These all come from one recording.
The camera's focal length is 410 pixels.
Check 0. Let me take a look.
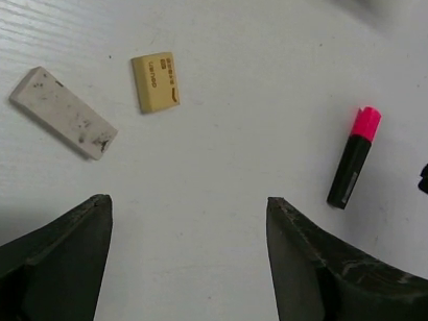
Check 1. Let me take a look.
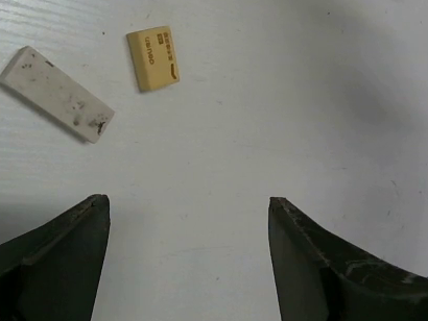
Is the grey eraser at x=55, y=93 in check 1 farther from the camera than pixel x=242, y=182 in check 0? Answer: No
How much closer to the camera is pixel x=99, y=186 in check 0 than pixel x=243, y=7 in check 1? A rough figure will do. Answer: 0.04 m
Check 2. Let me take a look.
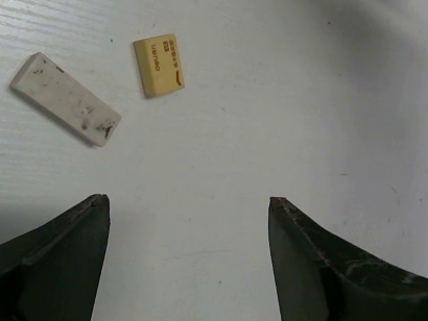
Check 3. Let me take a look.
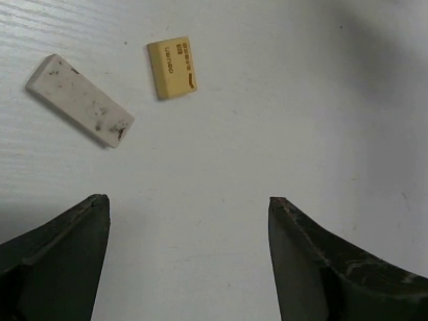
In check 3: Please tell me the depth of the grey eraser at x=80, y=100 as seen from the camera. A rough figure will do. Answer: Approx. 0.20 m
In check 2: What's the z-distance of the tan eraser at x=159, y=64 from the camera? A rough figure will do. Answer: Approx. 0.23 m
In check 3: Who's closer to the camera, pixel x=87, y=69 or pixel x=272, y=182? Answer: Pixel x=87, y=69
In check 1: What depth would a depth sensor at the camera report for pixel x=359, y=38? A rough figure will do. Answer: Approx. 0.38 m
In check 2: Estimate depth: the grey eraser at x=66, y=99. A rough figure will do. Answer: Approx. 0.20 m
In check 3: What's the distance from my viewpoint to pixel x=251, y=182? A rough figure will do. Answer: Approx. 0.31 m
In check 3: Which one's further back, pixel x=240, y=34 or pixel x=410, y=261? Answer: Pixel x=410, y=261
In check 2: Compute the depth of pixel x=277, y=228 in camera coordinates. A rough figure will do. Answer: Approx. 0.13 m
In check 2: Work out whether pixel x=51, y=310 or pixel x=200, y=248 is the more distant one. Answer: Pixel x=200, y=248
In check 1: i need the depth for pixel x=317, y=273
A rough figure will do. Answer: Approx. 0.08 m
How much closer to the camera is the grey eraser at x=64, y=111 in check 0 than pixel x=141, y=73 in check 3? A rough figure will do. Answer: 0.03 m
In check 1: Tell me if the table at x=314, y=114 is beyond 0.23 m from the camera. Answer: Yes
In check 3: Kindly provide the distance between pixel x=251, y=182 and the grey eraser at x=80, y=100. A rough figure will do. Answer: Approx. 0.15 m
